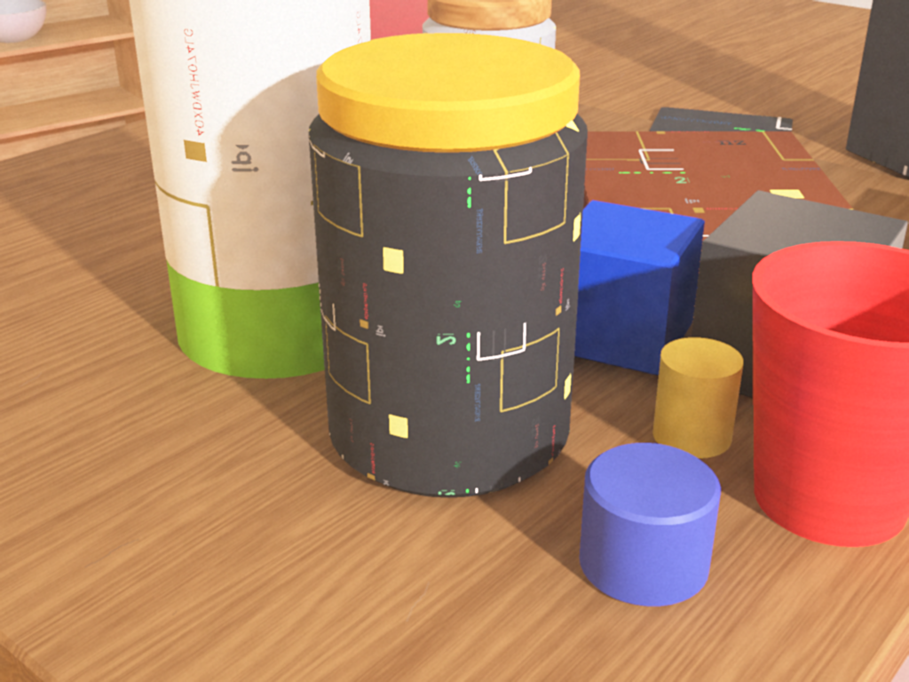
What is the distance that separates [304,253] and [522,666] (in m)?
0.184

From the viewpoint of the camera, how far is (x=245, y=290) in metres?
0.425

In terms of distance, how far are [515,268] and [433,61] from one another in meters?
0.071

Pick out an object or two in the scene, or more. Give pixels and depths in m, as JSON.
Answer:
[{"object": "jar", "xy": [448, 257], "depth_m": 0.325}, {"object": "block", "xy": [635, 283], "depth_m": 0.425}]

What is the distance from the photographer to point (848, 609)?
328 millimetres

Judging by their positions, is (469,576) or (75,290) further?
(75,290)

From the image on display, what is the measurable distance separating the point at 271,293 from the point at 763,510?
198 mm

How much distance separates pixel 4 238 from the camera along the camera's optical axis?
1.850 ft

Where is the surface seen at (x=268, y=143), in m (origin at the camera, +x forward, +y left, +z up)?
(0.396, 0.067, 0.071)

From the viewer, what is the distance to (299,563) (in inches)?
13.65

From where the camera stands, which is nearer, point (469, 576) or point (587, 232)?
point (469, 576)

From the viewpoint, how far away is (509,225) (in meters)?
0.324

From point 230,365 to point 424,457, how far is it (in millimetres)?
119

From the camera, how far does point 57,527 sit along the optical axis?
362 mm

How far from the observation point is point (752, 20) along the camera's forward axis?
3.178ft

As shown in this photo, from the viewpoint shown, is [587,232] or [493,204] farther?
[587,232]

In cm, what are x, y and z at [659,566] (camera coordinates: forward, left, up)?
(32.0, -5.9, -6.5)

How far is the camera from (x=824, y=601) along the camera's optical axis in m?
0.331
